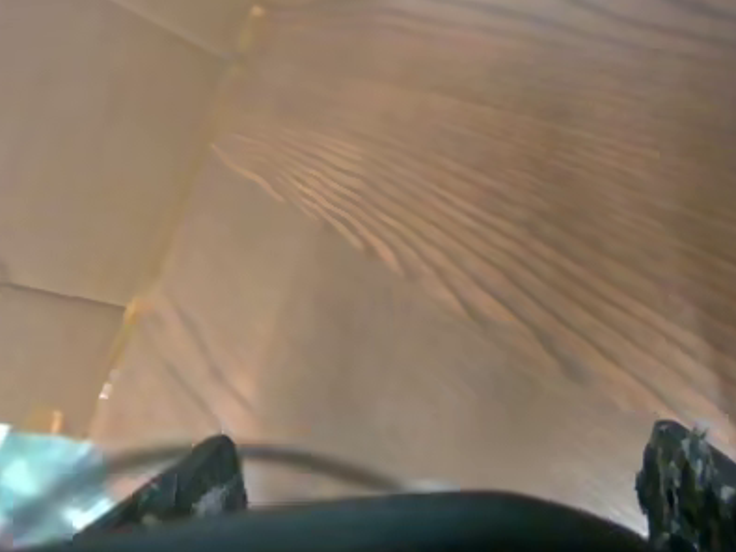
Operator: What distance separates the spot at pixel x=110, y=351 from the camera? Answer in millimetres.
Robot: About 917 millimetres
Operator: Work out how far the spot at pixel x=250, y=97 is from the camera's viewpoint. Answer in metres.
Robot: About 0.782 metres
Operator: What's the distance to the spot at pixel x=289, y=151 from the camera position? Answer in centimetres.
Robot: About 66.2 centimetres
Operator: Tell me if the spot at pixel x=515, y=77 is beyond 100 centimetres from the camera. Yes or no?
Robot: No
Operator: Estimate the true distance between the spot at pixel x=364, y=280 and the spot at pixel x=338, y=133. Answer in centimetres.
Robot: About 17.3 centimetres
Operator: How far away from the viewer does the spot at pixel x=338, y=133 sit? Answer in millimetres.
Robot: About 593 millimetres
